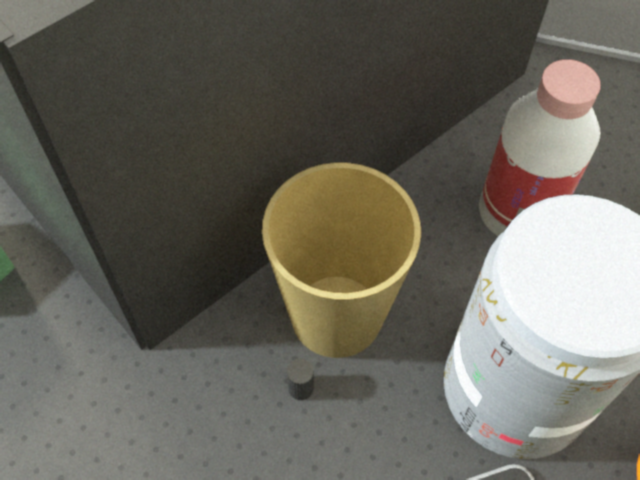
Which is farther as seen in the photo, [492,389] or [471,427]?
[471,427]

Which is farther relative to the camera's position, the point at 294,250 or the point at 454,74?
the point at 454,74

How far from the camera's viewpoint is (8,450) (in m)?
0.46

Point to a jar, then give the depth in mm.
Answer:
[549, 327], 331 mm

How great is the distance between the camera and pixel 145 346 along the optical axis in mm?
486

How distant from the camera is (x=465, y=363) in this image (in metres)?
0.41

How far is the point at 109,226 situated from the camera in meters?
0.37

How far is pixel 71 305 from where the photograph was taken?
1.640 ft

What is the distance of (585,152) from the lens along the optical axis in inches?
17.63

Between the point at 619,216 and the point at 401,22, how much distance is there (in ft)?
0.49

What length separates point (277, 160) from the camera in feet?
1.42

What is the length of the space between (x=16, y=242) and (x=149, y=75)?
251 mm

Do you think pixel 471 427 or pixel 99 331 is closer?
pixel 471 427

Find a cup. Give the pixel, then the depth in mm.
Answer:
[340, 253], 486 mm

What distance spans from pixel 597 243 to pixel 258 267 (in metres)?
0.23

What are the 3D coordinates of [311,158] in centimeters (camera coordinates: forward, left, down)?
(45.7, 0.5, -4.6)

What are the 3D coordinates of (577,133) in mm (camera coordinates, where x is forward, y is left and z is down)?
(439, -139, -58)

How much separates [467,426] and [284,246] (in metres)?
0.14

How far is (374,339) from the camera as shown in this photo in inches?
19.21
